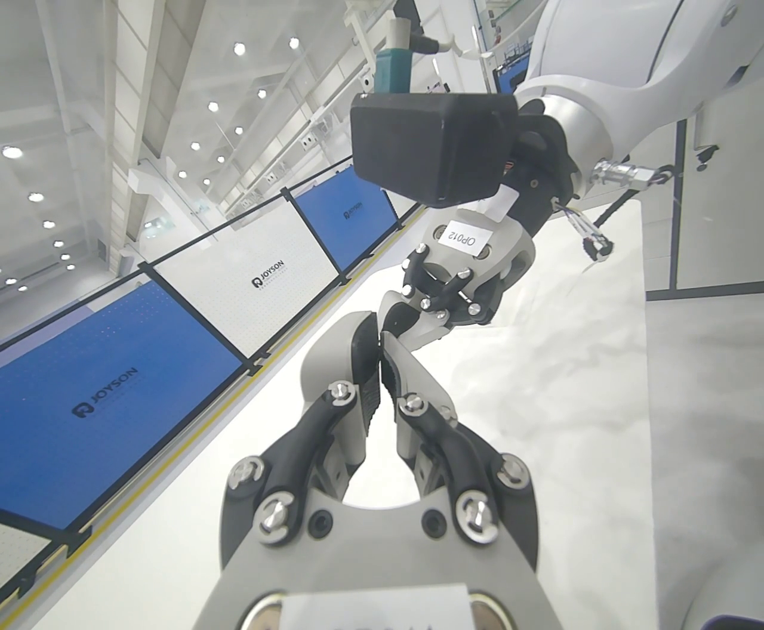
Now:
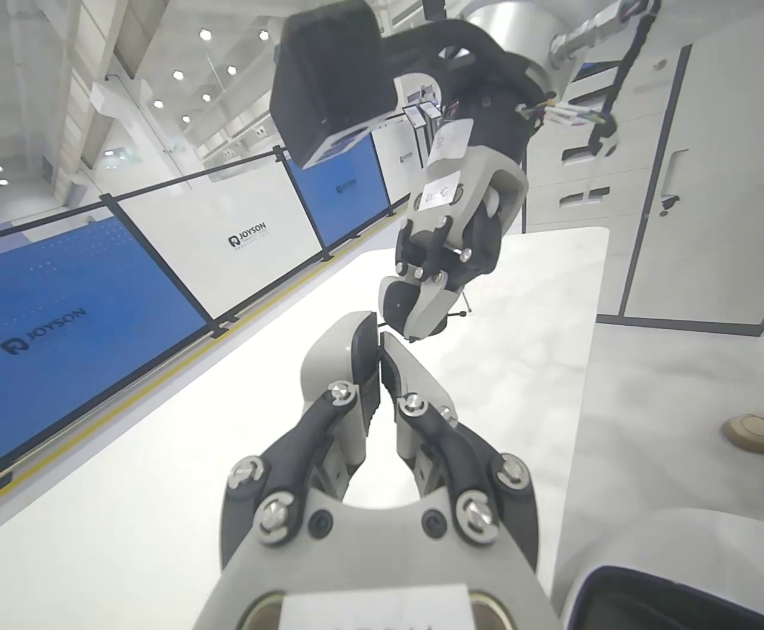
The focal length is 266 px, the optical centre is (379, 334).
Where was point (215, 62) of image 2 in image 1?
[224, 127]
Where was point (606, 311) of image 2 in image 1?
[655, 287]
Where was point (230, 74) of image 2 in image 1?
[237, 134]
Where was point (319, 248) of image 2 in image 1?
[335, 274]
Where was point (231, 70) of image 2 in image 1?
[239, 130]
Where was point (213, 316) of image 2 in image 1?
[248, 355]
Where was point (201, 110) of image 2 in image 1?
[218, 170]
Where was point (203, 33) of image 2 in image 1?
[211, 105]
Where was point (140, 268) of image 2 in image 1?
[180, 321]
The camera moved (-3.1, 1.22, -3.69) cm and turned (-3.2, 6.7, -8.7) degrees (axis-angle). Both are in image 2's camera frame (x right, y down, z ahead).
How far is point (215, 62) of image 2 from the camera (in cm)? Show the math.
Match in image 1: (224, 127)
Lens distortion: small
Corrected for the turn = (224, 127) rotated by (3.2, -6.7, 8.7) degrees = (209, 58)
Disparity in x = 209 − 215 = -6 px, too small to triangulate
Depth by eye ≈ 369.4 cm
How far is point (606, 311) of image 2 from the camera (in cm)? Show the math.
Match in image 1: (655, 287)
Lens distortion: small
Corrected for the turn = (655, 287) rotated by (3.2, -6.7, 8.7) degrees = (603, 313)
Disparity in x = 603 − 606 = -3 px, too small to triangulate
Depth by eye ≈ 112.0 cm
